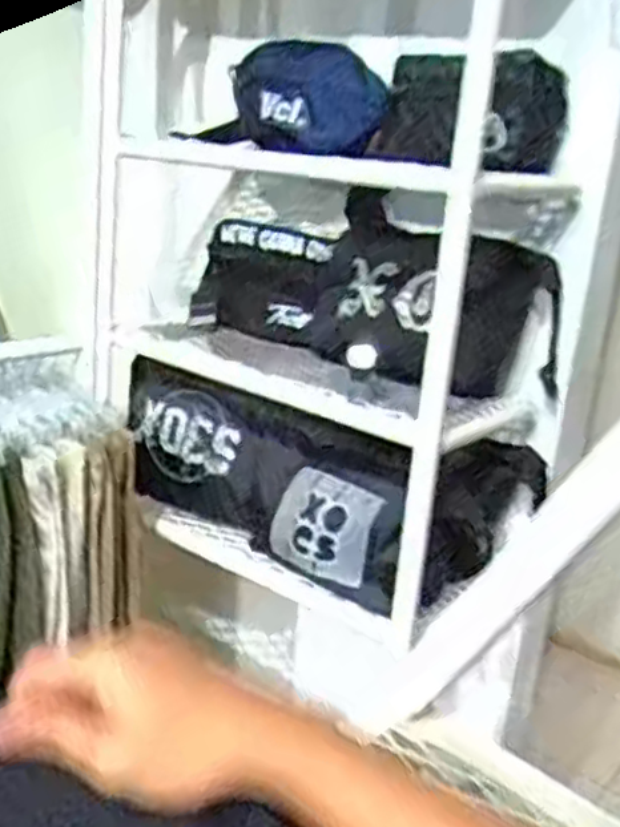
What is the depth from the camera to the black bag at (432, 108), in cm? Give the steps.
Opposite edges: (389, 98), (566, 117)
True size across the view ≈ 24.6 cm
Size in pixels = √((566 − 389)² + (117 − 98)²) = 178 px
Focal length ≈ 910 px
Depth = focal length × true size ÷ size in pixels = 910 × 24.6 ÷ 178 = 125.8 cm
